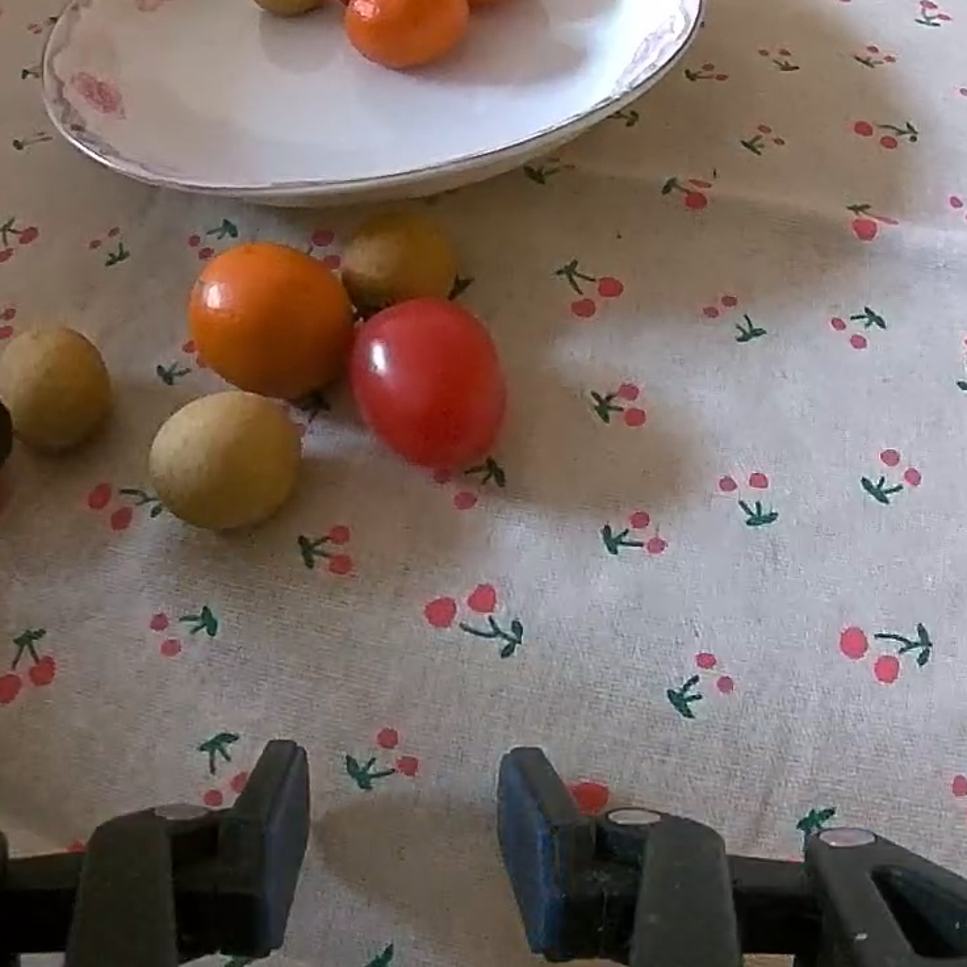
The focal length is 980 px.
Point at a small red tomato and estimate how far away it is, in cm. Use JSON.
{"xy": [428, 384], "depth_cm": 18.7}
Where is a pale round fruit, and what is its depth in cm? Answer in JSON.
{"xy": [225, 461], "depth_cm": 18.7}
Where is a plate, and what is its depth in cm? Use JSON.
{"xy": [166, 70], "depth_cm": 26.7}
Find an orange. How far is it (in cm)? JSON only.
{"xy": [406, 16], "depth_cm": 24.0}
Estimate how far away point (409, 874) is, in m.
0.167
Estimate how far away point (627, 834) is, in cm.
10.0
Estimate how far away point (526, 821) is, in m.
0.118
